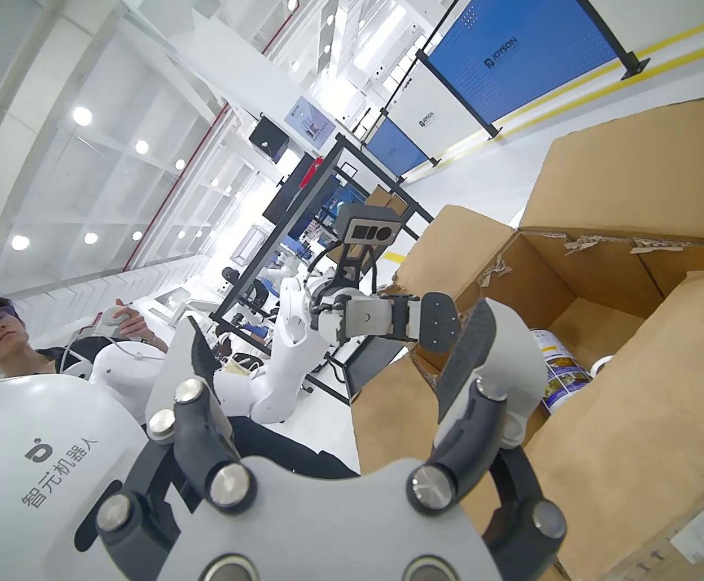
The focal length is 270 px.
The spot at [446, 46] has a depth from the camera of 1.9 metres.
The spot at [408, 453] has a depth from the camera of 0.3 metres.
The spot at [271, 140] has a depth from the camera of 3.9 metres.
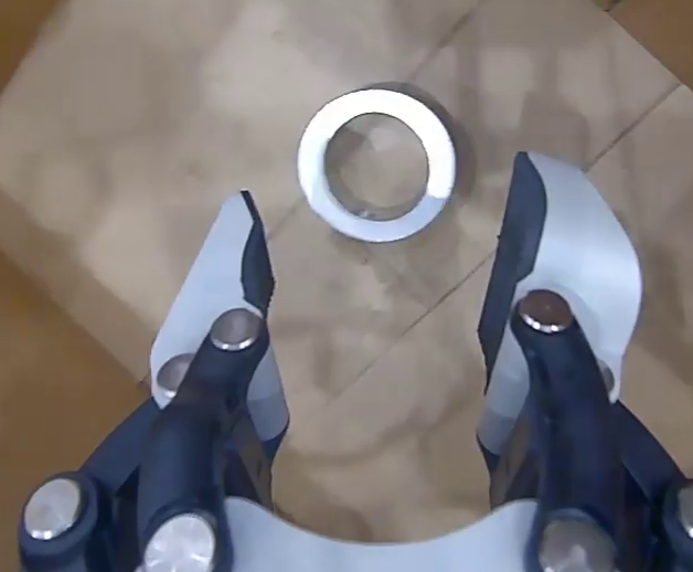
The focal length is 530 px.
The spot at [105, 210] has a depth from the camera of 0.2 metres.
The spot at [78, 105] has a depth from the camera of 0.2 metres.
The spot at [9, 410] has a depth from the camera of 0.2 metres.
